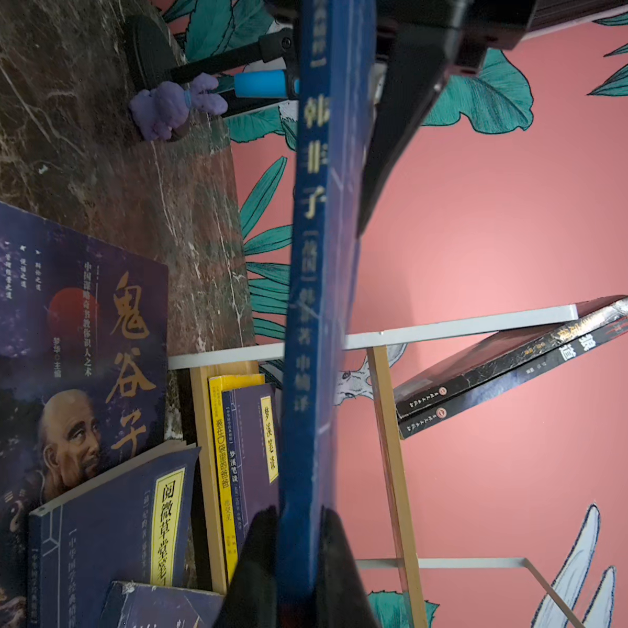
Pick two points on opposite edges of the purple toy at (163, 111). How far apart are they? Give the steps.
Physical size ≈ 7.9 cm
Edge pixels: (135, 123), (210, 93)
Size in the image = sqrt((210 - 135)^2 + (123 - 93)^2) = 81 px
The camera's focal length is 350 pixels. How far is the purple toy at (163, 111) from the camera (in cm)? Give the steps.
Depth = focal length * physical size / size in the image = 350 * 7.9 / 81 = 34.1 cm
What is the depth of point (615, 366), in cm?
59.1
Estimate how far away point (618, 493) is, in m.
0.58
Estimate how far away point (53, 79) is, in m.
0.25
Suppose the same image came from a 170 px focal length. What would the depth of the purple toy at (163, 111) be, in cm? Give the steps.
Depth = focal length * physical size / size in the image = 170 * 7.9 / 81 = 16.6 cm
